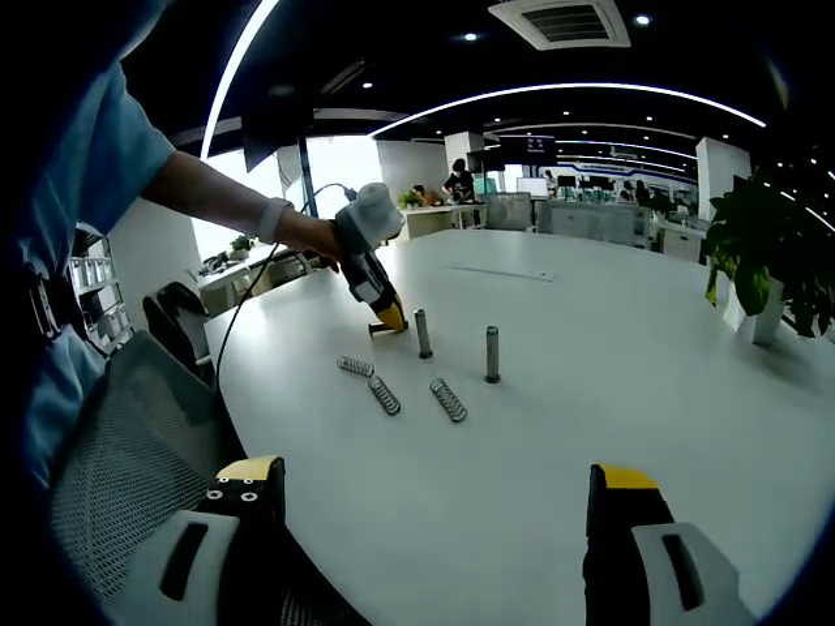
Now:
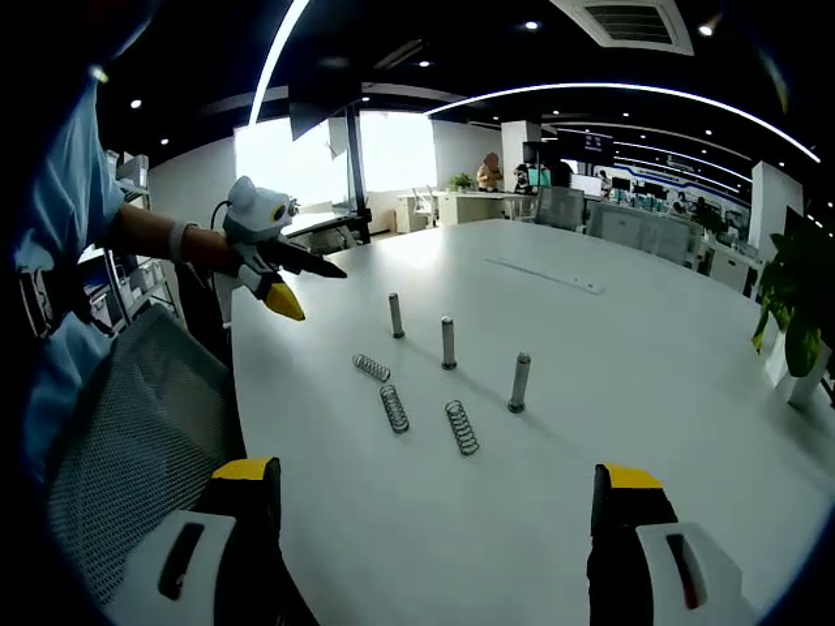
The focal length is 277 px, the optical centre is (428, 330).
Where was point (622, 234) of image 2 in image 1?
[572, 228]
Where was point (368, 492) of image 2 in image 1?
[375, 469]
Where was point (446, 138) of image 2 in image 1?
[392, 158]
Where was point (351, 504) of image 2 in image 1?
[361, 482]
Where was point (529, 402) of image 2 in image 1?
[503, 373]
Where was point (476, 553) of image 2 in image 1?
[487, 502]
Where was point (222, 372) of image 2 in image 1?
[210, 393]
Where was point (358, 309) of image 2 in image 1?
[332, 322]
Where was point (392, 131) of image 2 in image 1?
[339, 155]
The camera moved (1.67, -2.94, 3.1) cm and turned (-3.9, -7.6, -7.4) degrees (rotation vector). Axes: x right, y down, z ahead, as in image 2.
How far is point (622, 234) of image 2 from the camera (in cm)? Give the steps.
Same point in image 1: (572, 228)
Lens distortion: too large to triangulate
Depth by eye ~ 84.7 cm
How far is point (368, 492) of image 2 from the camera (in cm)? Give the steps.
Same point in image 1: (375, 469)
Lens distortion: too large to triangulate
Depth by eye ~ 18.0 cm
